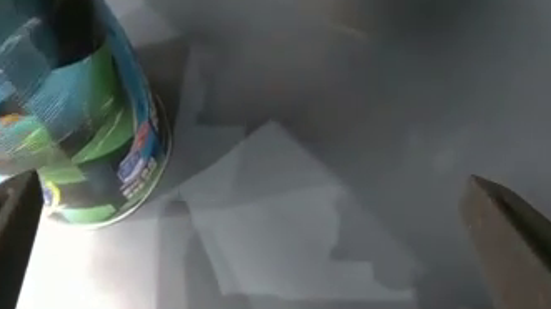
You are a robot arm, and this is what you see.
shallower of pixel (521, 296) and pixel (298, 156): pixel (521, 296)
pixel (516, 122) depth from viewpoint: 24.1 cm
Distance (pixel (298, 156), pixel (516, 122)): 9.2 cm
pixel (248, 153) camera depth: 23.5 cm
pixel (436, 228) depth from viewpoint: 23.0 cm
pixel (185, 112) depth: 23.7 cm
